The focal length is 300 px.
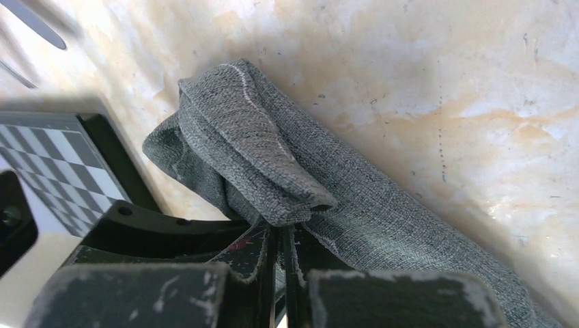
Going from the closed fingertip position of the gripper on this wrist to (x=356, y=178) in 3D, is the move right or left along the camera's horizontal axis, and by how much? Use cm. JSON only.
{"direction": "right", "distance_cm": 3.3}

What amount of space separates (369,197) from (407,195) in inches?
0.64

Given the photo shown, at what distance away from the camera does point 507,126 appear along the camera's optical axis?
0.317 ft

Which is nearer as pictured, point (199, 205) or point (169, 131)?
point (169, 131)

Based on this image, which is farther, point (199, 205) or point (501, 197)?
point (199, 205)

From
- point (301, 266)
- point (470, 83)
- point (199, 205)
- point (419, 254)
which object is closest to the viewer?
point (301, 266)

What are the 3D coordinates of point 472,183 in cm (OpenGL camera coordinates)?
(7.1, -0.7, -11.4)

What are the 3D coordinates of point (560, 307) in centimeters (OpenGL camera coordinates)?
(11.7, -6.1, -12.6)

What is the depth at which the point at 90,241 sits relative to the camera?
0.505 ft

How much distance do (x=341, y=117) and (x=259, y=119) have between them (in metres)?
0.04

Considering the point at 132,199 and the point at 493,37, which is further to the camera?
the point at 132,199

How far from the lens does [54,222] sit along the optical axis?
0.50 m

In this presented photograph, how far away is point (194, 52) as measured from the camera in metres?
0.15

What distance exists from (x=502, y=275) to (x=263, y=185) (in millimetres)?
103

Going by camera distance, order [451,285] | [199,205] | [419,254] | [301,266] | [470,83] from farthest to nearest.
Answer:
[199,205] → [419,254] → [470,83] → [301,266] → [451,285]

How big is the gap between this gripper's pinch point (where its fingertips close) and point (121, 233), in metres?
0.09

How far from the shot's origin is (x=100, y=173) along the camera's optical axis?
0.833 feet

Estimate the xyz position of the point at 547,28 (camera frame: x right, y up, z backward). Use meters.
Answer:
(0.069, 0.037, -0.079)

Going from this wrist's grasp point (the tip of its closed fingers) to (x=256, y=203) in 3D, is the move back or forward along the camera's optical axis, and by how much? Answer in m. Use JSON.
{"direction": "back", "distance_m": 0.037}

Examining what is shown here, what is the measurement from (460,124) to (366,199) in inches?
1.84

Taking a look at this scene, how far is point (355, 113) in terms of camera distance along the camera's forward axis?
0.401 feet

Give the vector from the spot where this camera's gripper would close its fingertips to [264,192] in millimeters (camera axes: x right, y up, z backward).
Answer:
(-5, 11, 38)

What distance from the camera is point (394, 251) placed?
0.437ft

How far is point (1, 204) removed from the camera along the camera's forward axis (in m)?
0.13

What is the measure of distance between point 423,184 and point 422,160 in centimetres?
1.3

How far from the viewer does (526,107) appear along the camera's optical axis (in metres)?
0.09

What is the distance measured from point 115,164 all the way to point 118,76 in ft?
0.27
